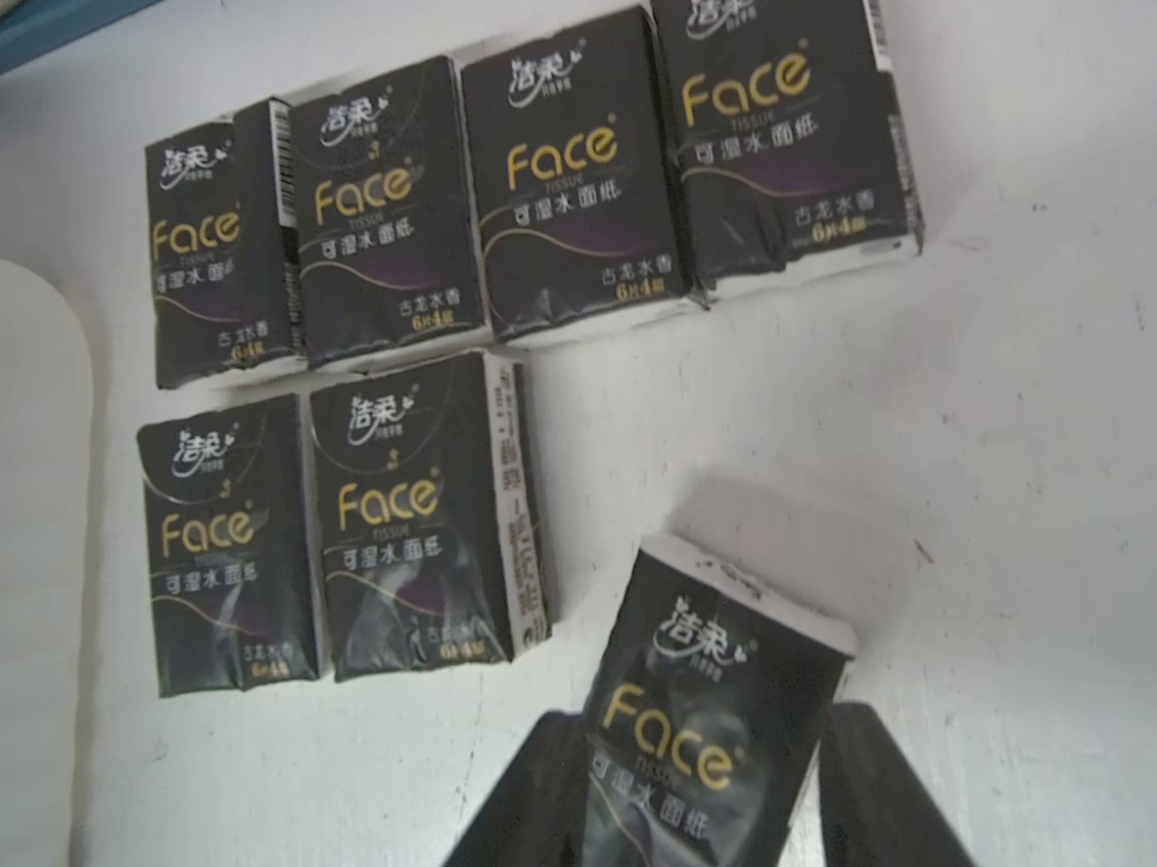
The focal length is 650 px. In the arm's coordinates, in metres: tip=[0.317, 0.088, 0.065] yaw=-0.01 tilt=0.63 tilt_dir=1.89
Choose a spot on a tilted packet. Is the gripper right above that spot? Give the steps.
Tilted packet: pixel (731, 636)
Going straight down, the gripper lands at: (696, 662)
Gap right in the picture ≈ 0.007 m
Gap up in the picture ≈ 0.004 m
Picture right, in the arm's axes = (cos(yaw), sin(yaw)) = (cos(-0.01), sin(-0.01)) = (1.000, -0.010)
Picture up, in the arm's axes = (-sin(yaw), cos(yaw)) = (0.010, 1.000)
Move = gap right * picture right + gap up * picture up = 0.007 * (1.000, -0.010) + 0.004 * (0.010, 1.000) = (0.007, 0.004) m
Target = tip + move = (0.317, 0.088) + (0.007, 0.004) = (0.324, 0.092) m
Distance to move = sqrt(0.007^2 + 0.004^2) = 0.008 m
Lined up (within 0.02 m)? 0.008 < 0.02, so yes
